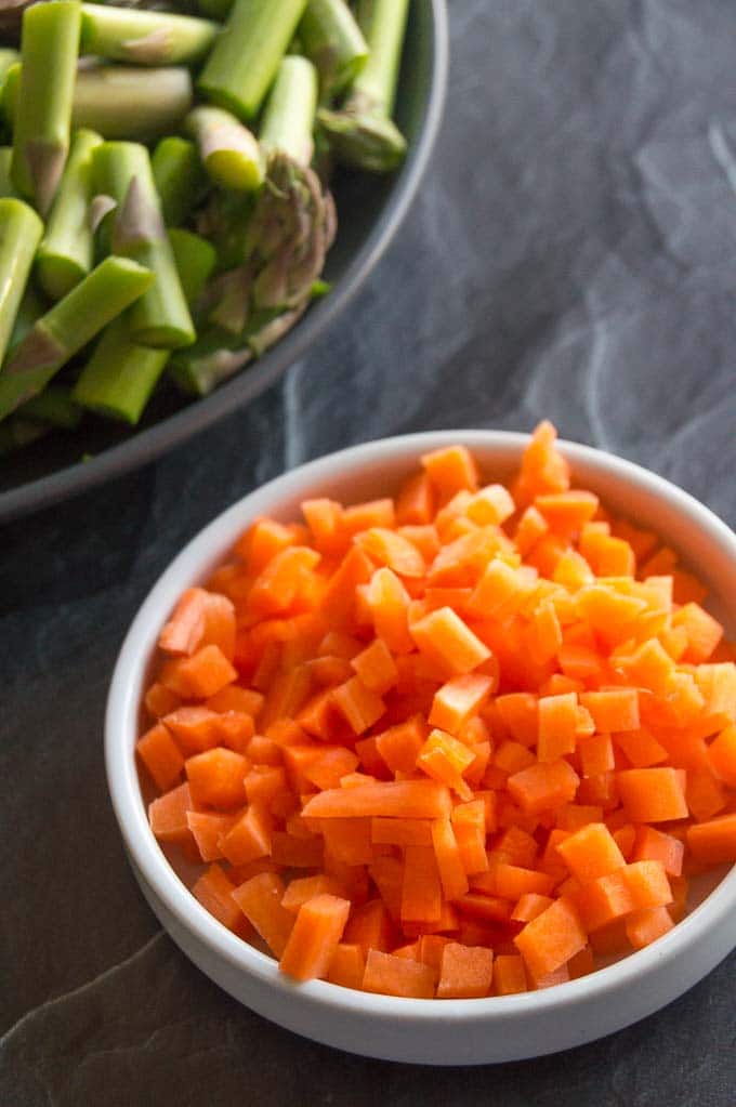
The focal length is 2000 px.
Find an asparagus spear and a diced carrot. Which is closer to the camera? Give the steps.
Asparagus spear: at (144, 244), depth ~ 35.7 cm
Diced carrot: at (383, 801), depth ~ 30.5 cm
Depths: 30.5 < 35.7
Closer to the camera: diced carrot
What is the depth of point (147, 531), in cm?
38.3
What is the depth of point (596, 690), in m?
0.315
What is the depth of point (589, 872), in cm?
30.0
